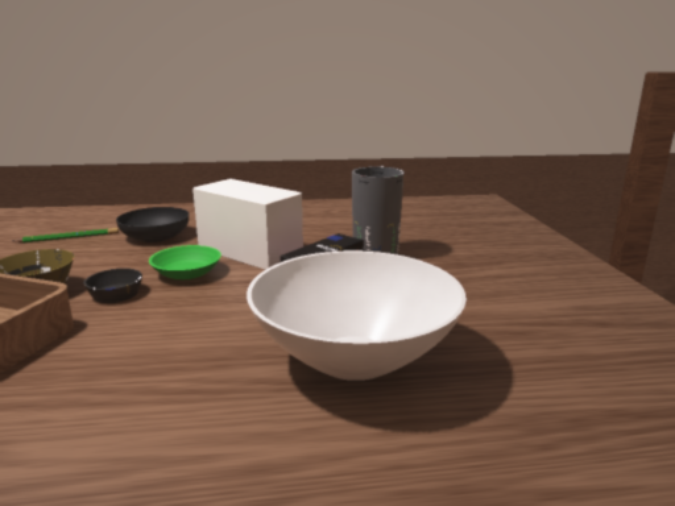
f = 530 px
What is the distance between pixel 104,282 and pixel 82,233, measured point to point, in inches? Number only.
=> 8
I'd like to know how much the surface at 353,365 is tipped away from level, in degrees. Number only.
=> 52
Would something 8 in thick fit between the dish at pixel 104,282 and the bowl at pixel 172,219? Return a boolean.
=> false
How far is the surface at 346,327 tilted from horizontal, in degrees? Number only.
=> 40
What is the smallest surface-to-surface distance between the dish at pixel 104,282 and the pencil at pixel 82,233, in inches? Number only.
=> 7
